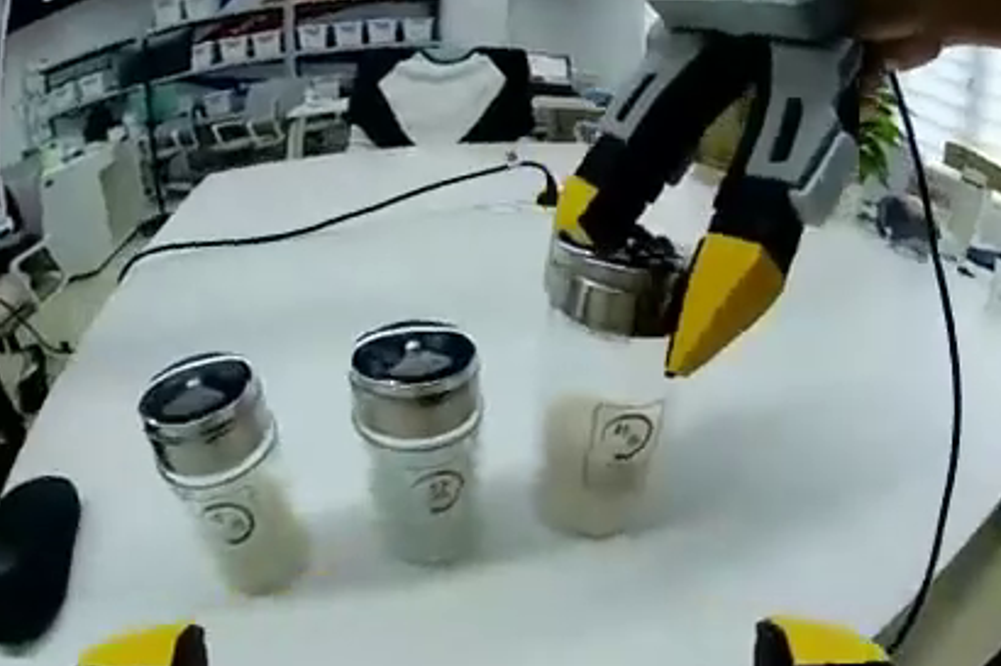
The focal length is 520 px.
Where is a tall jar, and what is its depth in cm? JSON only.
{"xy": [611, 301], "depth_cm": 15.7}
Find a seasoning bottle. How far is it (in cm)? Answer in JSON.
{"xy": [206, 415], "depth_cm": 14.1}
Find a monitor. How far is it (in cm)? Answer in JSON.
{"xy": [548, 69], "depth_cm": 293.0}
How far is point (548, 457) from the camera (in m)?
0.213
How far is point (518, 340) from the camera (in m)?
0.358
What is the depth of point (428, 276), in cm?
44.4
